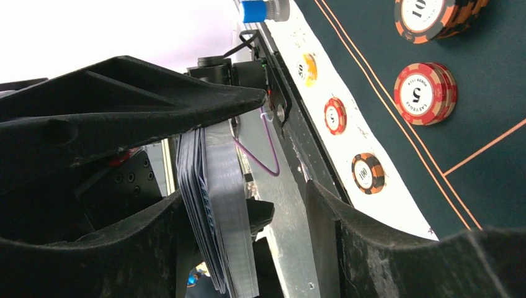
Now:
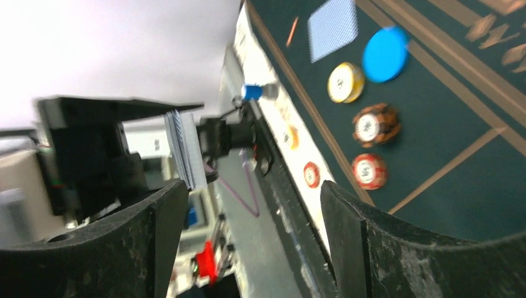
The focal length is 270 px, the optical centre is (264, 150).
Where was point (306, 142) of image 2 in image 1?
[326, 71]
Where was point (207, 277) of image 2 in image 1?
hidden
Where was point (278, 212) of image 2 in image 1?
[299, 169]
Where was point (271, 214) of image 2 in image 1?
[293, 172]
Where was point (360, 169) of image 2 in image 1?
[407, 91]
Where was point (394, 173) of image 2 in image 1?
[471, 90]
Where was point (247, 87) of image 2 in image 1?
[245, 3]
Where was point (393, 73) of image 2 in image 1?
out of view
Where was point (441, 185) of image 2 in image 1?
out of view
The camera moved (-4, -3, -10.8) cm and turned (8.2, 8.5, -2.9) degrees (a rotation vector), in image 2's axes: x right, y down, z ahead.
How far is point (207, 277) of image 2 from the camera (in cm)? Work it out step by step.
Match in image 1: hidden, so can't triangulate
Estimated depth: about 113.8 cm
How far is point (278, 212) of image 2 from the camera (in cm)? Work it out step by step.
Match in image 1: (299, 169)
Lens distortion: small
Corrected for the turn = (299, 169) rotated by (-8.2, -8.5, 2.9) degrees = (257, 209)
Shift in x = 257 - 278 = -21 px
Pixels from centre = 257 - 264 = -7 px
Depth = (focal length * move right - pixels from centre * move ahead) / shift = (270 * (-4) - (-7) * (-10.8)) / (-21) = (-1080 - 75.6) / (-21) = -1155.6 / (-21) = 55.0 cm
